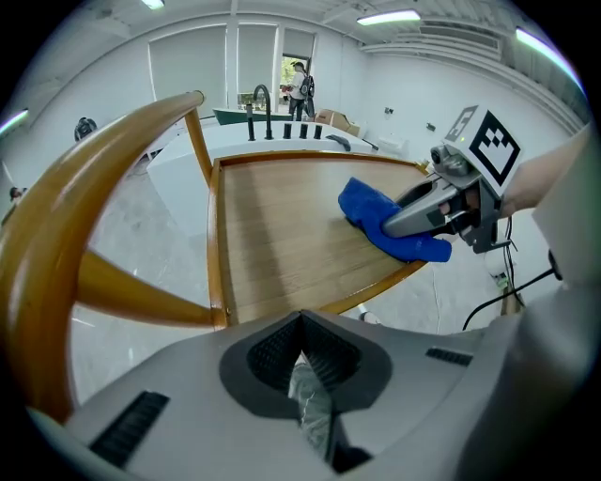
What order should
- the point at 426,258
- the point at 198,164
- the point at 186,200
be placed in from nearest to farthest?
the point at 426,258 < the point at 198,164 < the point at 186,200

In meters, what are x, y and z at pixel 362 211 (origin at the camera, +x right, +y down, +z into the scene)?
(0.077, -0.038, 0.165)

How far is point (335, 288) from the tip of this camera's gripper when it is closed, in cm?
4.5

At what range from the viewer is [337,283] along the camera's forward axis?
146mm

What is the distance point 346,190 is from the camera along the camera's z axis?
0.175m

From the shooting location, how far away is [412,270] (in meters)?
0.150

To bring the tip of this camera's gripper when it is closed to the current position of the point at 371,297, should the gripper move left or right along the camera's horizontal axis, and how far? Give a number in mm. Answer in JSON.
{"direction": "right", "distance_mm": 64}

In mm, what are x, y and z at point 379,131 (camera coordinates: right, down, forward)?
(1938, -2699, 2640)

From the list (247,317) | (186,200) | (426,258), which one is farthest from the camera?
(186,200)

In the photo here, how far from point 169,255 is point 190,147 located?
0.725 metres

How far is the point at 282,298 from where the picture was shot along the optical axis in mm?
131

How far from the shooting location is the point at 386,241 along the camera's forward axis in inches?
6.63

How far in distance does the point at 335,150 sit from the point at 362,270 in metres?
0.960

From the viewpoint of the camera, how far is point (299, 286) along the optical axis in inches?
5.51

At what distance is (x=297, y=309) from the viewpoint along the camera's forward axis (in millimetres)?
127

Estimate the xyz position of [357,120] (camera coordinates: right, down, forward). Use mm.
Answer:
(1526, -3231, 2925)

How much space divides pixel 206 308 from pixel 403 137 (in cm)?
393.5

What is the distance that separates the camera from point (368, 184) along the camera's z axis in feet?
0.871

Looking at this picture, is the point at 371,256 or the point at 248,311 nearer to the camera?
the point at 248,311

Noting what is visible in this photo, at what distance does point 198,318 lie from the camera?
86 mm

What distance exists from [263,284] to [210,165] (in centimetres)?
22.1

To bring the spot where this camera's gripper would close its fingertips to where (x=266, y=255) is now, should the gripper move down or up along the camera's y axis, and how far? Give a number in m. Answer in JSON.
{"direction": "up", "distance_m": 0.039}

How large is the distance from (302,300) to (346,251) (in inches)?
3.13

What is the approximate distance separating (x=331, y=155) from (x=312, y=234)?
23.9 centimetres

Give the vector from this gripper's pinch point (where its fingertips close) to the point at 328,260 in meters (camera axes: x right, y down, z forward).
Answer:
(0.025, -0.032, 0.050)

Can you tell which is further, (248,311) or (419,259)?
(419,259)

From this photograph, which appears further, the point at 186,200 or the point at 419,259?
the point at 186,200
